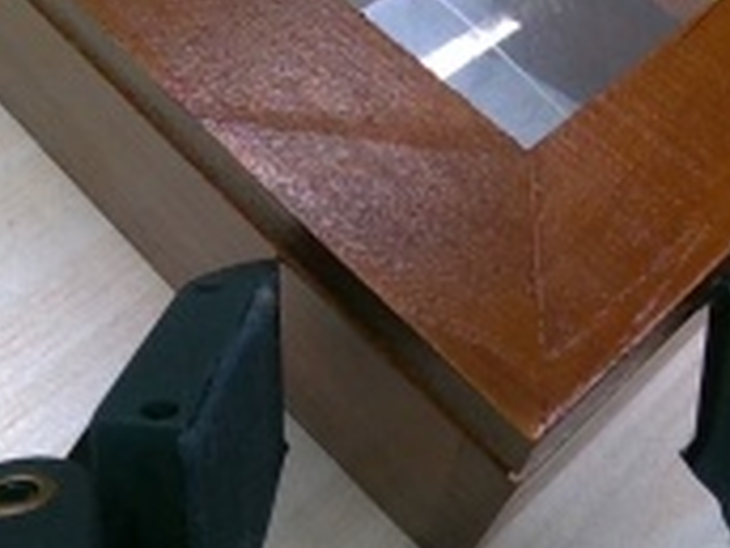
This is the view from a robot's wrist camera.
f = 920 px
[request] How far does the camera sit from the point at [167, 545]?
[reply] around 0.073 m
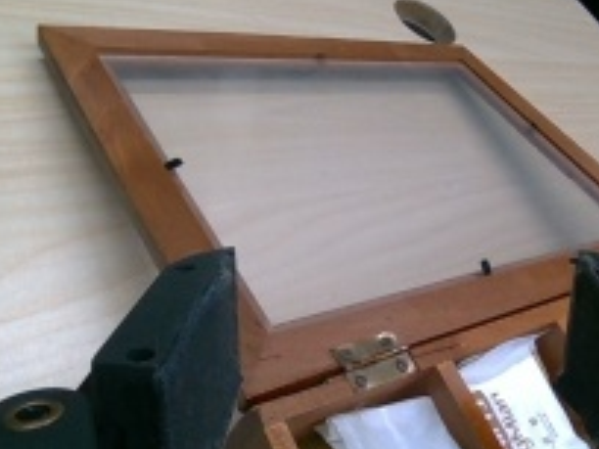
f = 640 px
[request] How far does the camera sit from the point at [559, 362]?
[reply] around 0.226 m
